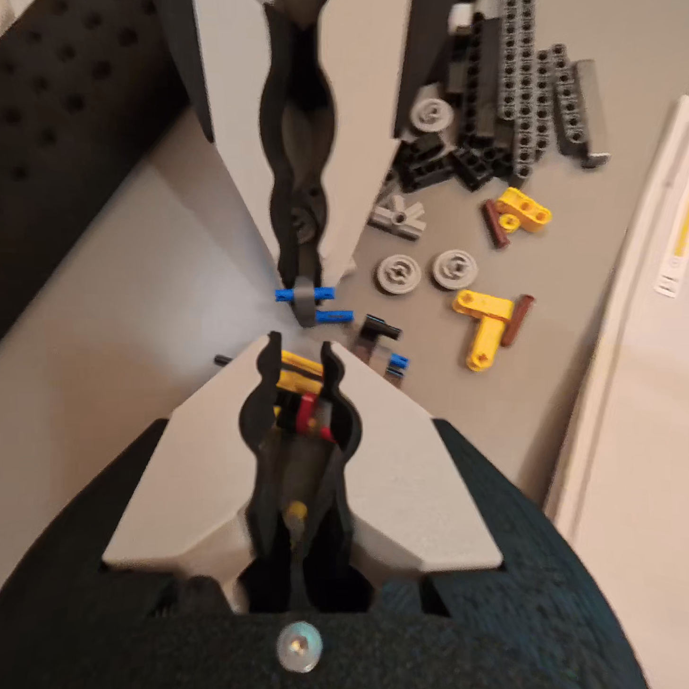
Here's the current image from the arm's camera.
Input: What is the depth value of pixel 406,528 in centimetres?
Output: 6.7 cm
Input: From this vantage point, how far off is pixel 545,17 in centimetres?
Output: 22.6 cm
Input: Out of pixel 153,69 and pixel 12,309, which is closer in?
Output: pixel 12,309
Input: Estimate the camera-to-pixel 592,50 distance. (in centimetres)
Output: 22.0 cm
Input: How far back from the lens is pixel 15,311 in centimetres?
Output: 16.7 cm
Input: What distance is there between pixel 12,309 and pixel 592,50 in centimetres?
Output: 30.9 cm
